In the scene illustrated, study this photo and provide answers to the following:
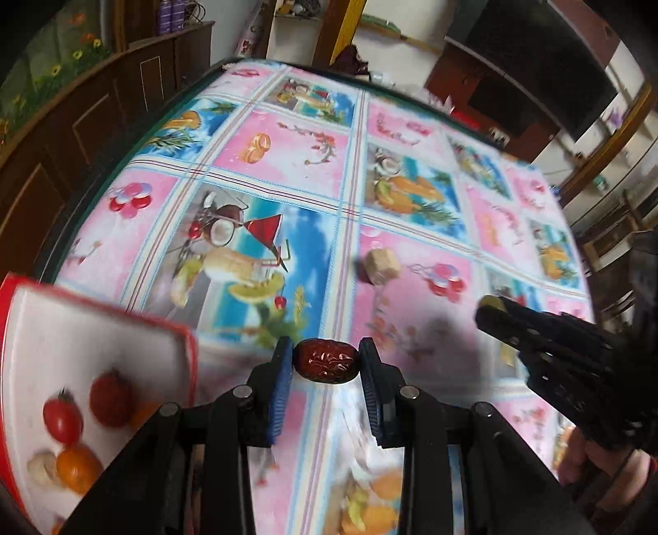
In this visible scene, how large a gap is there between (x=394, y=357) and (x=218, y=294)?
0.421ft

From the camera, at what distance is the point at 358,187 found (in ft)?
0.77

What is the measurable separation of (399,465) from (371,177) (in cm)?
26.0

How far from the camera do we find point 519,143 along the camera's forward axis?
117.1cm

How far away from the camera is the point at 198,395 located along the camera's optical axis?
0.425 ft

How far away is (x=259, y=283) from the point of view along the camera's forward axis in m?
0.17

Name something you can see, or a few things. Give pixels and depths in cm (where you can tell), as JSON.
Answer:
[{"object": "tabletop", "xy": [288, 136], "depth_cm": 24.5}, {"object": "red tray", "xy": [185, 342]}, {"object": "red date", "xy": [326, 361], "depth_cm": 10.7}]

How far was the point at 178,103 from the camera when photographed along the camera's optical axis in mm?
244

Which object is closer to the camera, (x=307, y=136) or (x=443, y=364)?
(x=443, y=364)

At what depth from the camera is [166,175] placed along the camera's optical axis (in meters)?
0.18

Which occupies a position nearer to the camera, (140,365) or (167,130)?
(140,365)

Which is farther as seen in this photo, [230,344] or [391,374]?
[230,344]

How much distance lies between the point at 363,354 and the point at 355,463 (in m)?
0.09

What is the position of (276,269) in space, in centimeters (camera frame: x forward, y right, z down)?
(17.7, -3.5, -0.6)

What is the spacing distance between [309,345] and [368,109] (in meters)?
0.37

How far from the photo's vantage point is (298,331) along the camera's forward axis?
162mm

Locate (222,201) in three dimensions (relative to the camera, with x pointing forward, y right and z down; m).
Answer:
(0.187, -0.084, -0.062)

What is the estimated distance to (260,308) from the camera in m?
0.16
